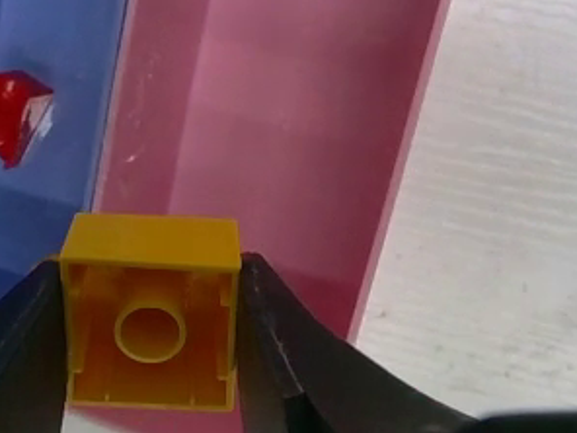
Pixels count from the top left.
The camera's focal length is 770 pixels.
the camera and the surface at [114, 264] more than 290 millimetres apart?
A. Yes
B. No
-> B
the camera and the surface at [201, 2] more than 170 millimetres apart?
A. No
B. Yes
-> B
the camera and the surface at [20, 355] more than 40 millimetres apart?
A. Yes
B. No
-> A
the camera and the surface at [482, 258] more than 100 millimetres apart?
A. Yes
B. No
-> A
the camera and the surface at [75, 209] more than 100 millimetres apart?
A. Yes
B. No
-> A
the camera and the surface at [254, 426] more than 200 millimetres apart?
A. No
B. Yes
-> A
